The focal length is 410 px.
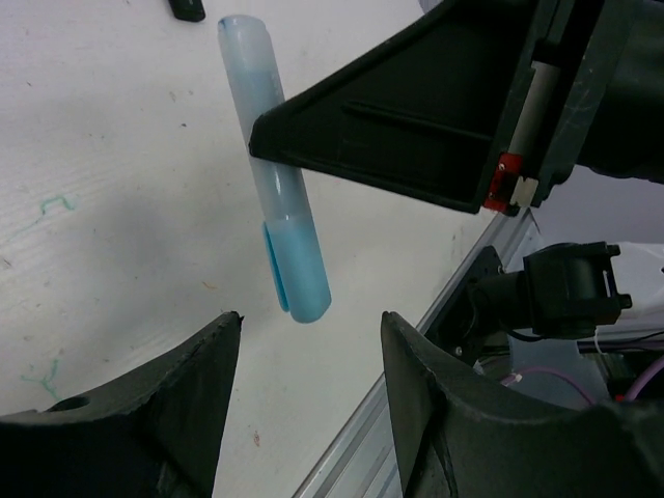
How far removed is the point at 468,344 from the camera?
0.440 meters

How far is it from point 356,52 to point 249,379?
1.155 feet

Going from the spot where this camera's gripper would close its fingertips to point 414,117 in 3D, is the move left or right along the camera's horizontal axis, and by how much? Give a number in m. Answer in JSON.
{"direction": "right", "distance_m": 0.032}

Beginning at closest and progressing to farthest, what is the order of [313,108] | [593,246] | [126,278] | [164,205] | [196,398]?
[196,398] → [313,108] → [126,278] → [164,205] → [593,246]

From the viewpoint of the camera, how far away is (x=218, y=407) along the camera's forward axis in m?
0.113

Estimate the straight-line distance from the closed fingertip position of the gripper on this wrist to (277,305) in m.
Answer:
0.148

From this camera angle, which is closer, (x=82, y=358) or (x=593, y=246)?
(x=82, y=358)

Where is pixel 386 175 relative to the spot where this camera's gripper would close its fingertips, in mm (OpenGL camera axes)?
(24, 50, 13)

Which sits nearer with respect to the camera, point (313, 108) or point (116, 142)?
point (313, 108)

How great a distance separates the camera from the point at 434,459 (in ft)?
0.256

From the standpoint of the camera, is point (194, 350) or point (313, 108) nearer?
point (194, 350)

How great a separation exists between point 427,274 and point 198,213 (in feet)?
0.848

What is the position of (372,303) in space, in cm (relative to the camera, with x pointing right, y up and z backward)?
(3.1, -4.6, -36.3)

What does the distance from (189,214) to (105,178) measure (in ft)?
0.168

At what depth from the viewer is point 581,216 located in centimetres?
64.0

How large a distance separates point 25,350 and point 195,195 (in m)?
0.126

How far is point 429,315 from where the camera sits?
16.33 inches

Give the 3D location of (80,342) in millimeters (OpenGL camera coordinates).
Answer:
(-131, -46, -202)

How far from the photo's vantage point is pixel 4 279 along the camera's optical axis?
0.187 m

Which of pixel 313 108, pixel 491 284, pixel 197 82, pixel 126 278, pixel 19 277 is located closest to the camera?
pixel 313 108

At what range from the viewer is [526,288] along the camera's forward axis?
0.396 m

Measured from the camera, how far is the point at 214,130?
0.939 feet

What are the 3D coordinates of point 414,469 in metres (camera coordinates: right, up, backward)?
(0.018, -0.051, -0.095)

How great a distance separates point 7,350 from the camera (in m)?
0.183

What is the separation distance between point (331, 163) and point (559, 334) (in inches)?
13.01

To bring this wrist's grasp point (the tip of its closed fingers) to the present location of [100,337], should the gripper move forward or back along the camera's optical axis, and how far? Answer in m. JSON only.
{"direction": "forward", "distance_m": 0.061}

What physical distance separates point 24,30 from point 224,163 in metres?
0.126
